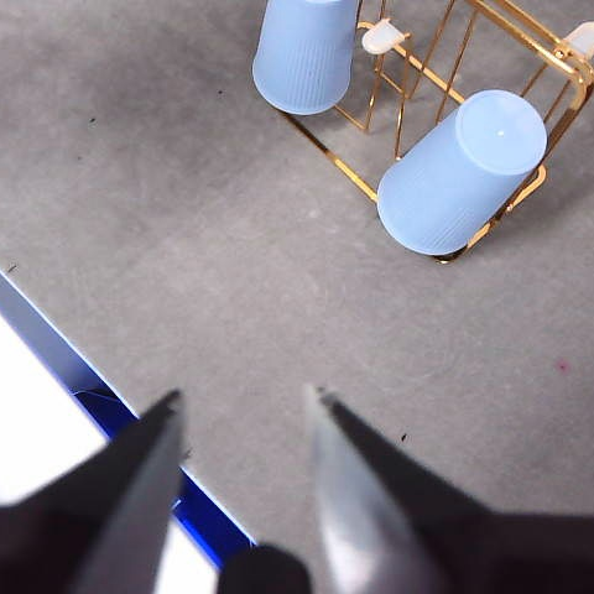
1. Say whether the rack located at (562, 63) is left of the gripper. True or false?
False.
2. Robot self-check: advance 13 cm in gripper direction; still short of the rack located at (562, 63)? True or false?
True.
